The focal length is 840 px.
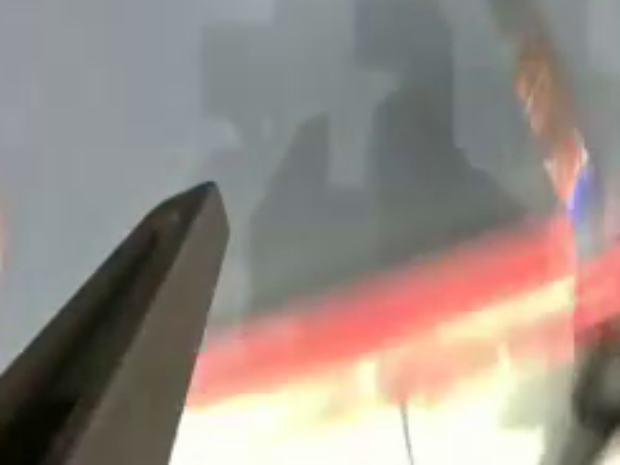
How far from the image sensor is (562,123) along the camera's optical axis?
22.0cm

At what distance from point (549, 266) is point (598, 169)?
32 mm

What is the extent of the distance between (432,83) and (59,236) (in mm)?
107

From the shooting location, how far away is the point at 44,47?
0.250m

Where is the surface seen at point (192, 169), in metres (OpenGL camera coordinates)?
(-0.030, 0.016, -0.237)

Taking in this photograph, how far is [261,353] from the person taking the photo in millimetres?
236

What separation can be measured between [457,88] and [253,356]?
0.092 m

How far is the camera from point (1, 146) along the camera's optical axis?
0.813ft

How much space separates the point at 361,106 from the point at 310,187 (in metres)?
0.026

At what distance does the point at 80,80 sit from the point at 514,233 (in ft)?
0.410

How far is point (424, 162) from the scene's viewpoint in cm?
22.5

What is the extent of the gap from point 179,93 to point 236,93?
0.050ft

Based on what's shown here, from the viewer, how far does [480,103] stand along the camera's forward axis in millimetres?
225

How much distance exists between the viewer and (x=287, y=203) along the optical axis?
230 mm

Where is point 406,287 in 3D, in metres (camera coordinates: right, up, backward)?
(0.027, -0.015, -0.225)

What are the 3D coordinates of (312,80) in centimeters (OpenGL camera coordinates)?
(0.2, 4.1, -23.5)

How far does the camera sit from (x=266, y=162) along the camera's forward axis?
0.233 m

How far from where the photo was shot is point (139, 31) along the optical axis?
0.808 feet
